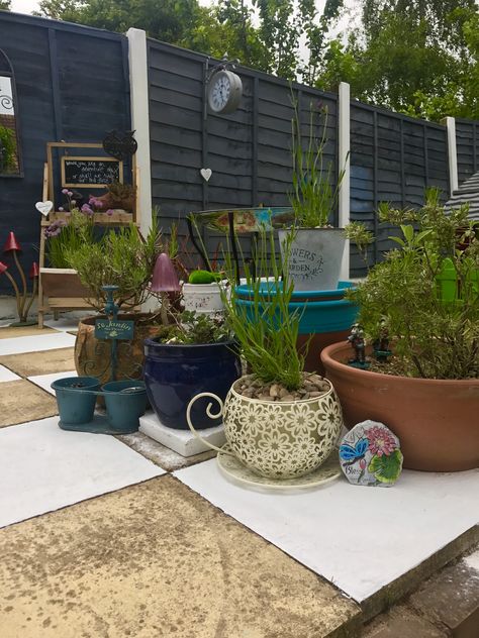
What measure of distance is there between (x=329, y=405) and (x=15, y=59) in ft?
14.2

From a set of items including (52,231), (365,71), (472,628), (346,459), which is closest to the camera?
(472,628)

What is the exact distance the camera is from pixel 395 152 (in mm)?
7852

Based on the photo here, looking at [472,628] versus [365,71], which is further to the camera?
[365,71]

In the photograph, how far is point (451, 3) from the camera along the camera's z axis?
14.7 metres

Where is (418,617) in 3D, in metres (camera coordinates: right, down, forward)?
(0.34, 0.57, 0.95)

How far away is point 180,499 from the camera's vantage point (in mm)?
1345

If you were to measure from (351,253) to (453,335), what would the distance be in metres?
6.02

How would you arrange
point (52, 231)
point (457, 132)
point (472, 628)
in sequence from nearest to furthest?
point (472, 628)
point (52, 231)
point (457, 132)

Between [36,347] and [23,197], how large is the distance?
174 cm

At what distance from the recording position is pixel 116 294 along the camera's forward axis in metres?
2.10

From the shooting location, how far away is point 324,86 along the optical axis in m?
12.7

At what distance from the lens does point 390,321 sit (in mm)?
1482

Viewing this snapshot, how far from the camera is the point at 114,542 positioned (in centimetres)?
114

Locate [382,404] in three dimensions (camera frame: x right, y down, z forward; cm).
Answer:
(41, 25, 144)

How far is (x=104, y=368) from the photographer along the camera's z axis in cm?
201

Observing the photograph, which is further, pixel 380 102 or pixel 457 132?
pixel 380 102

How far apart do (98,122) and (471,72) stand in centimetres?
998

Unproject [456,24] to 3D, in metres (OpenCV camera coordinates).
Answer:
(6.16, -8.37, 14.24)

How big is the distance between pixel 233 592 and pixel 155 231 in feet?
4.65

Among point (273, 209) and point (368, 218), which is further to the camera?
point (368, 218)

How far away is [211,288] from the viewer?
1.98 m

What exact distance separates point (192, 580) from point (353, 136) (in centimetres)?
705
